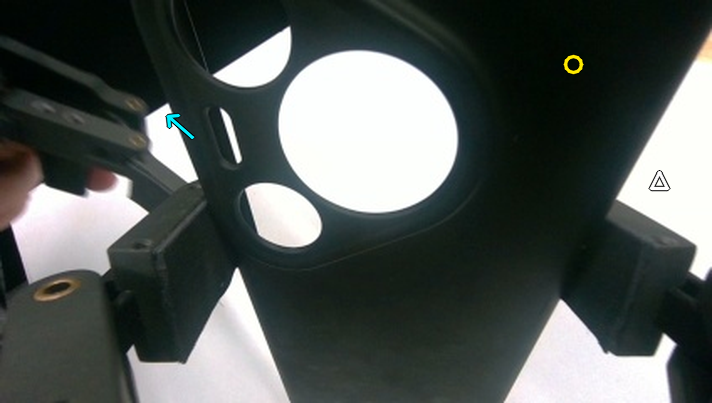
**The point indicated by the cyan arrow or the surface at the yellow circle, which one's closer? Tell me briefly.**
Looks like the surface at the yellow circle.

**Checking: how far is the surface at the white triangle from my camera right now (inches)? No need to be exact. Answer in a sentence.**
The surface at the white triangle sits about 9 inches away.

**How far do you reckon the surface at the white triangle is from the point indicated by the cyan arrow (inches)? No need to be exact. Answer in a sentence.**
They're about 18 inches apart.

